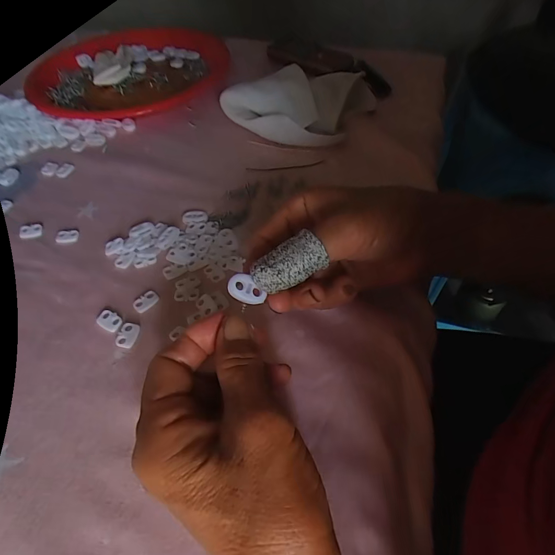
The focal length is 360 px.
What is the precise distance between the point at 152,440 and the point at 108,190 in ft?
0.891

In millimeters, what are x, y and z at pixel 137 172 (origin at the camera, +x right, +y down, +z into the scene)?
(-138, -104, 360)

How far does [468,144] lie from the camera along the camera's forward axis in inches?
16.92

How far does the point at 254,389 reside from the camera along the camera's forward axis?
16.1 cm

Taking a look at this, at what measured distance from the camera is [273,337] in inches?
9.65

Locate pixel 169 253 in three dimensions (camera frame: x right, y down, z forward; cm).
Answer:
(-8.8, -2.0, 29.4)

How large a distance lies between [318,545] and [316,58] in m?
0.522

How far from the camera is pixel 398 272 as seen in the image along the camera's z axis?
230mm

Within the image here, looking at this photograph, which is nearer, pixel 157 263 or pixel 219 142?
pixel 157 263

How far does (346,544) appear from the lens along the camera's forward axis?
175 millimetres

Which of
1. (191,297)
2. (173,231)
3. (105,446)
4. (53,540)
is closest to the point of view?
(53,540)

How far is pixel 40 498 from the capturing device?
194 millimetres

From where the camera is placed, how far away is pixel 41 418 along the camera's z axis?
0.730 ft

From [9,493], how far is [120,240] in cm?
18.2

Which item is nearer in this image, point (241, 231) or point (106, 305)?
point (106, 305)

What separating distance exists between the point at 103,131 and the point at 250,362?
0.363 metres

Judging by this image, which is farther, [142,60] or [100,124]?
[142,60]

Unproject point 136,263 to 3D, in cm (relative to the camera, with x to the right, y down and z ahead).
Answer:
(-11.4, -1.2, 29.5)

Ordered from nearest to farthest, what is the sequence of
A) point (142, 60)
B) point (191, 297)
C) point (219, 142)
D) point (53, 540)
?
point (53, 540) < point (191, 297) < point (219, 142) < point (142, 60)

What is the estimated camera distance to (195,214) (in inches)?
12.62

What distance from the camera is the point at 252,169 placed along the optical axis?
0.363m

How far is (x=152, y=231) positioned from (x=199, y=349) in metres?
0.158

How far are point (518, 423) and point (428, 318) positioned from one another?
0.078 m
